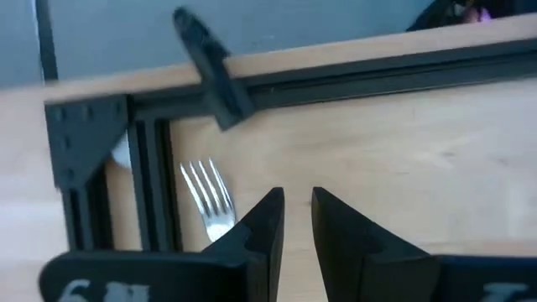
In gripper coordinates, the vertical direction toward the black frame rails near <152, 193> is down.
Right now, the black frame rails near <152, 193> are 11.1 cm from the gripper tips.
